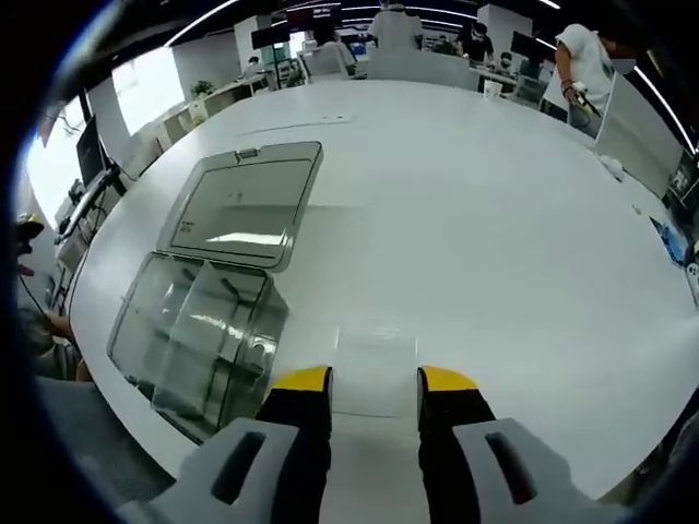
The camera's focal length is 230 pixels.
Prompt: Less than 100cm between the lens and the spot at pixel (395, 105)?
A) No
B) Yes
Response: B

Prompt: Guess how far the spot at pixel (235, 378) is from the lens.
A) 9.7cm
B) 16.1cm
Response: A

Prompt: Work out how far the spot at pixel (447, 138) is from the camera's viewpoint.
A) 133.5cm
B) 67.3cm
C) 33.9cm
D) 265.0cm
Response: C

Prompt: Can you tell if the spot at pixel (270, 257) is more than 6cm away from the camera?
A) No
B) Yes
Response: B

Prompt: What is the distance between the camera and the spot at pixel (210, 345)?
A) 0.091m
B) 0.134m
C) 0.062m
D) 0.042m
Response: B

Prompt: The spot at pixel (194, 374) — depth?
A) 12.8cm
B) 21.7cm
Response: A

